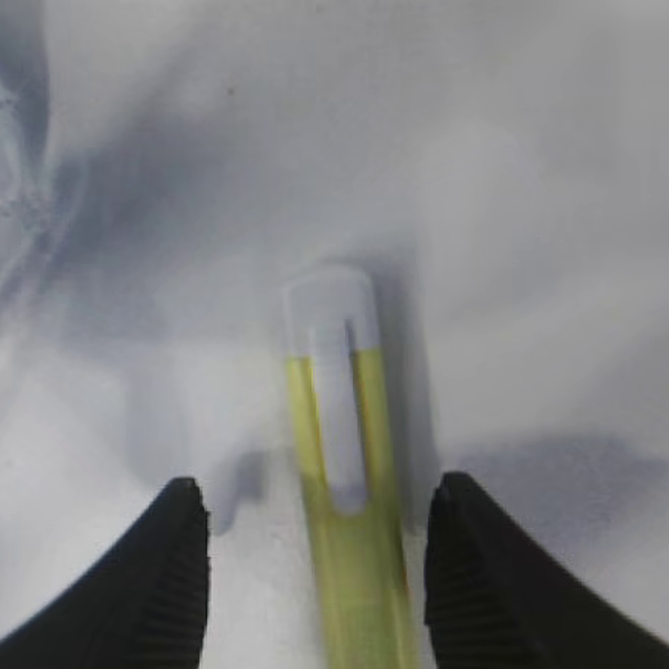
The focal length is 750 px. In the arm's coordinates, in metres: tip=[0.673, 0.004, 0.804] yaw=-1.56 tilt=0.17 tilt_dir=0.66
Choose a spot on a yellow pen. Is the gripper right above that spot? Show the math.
Yellow pen: pixel (347, 523)
Going straight down, the gripper lands at: (311, 497)
Offset right in the picture ≈ 0.006 m
Offset up in the picture ≈ -0.003 m
Picture right, in the arm's axes = (cos(yaw), sin(yaw)) = (cos(-1.56), sin(-1.56)) = (0.011, -1.000)
Picture up, in the arm's axes = (-sin(yaw), cos(yaw)) = (1.000, 0.011)
Move = offset right * picture right + offset up * picture up = 0.006 * (0.011, -1.000) + (-0.003) * (1.000, 0.011) = (-0.003, -0.006) m
Goal = tip + move = (0.673, 0.004) + (-0.003, -0.006) = (0.670, -0.002) m
Distance to move = sqrt((-0.003)^2 + (-0.006)^2) = 0.007 m
Lined up (within 0.02 m)? 0.007 < 0.02, so yes
